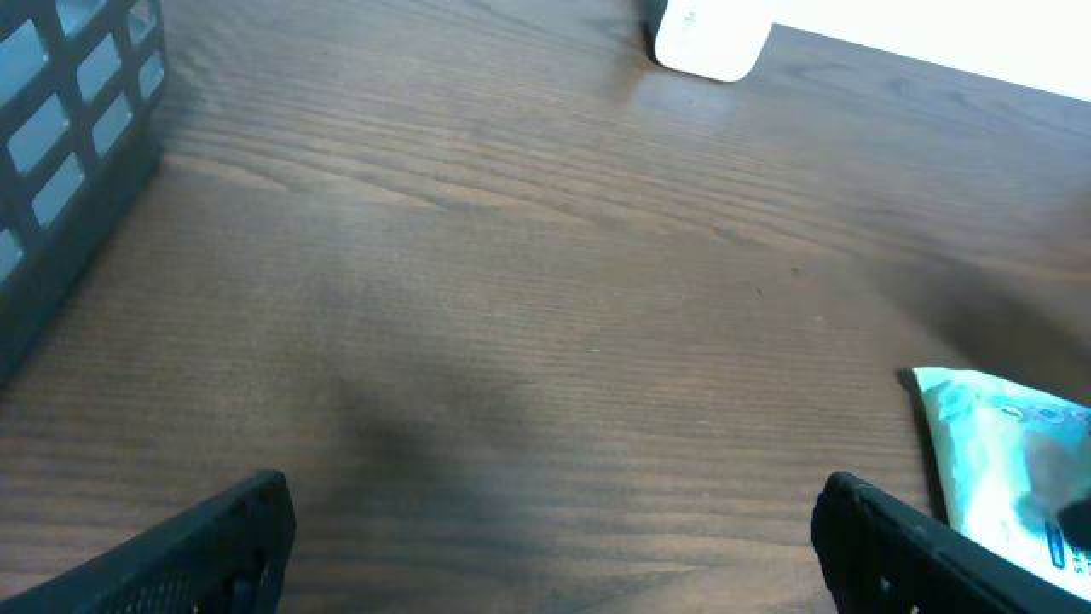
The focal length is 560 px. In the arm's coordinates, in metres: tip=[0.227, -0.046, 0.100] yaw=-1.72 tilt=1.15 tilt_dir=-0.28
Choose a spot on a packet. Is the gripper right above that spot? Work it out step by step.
Packet: at (1006, 461)
Where the gripper would land: below the image
Error right in the image ~ 0.242 m
Error up in the image ~ 0.071 m
Image right, in the arm's axes = (cos(yaw), sin(yaw)) = (cos(-1.72), sin(-1.72)) = (-0.149, -0.989)
Image up, in the arm's axes = (-sin(yaw), cos(yaw)) = (0.989, -0.149)
Move = error right * image right + error up * image up = 0.242 * (-0.149, -0.989) + 0.071 * (0.989, -0.149) = (0.034, -0.250) m
Goal = tip + move = (0.227, -0.046) + (0.034, -0.250) = (0.261, -0.296) m
Length of the move = sqrt(0.034**2 + (-0.250)**2) = 0.252 m
Lined up (within 0.02 m)? 0.252 >= 0.02, so no
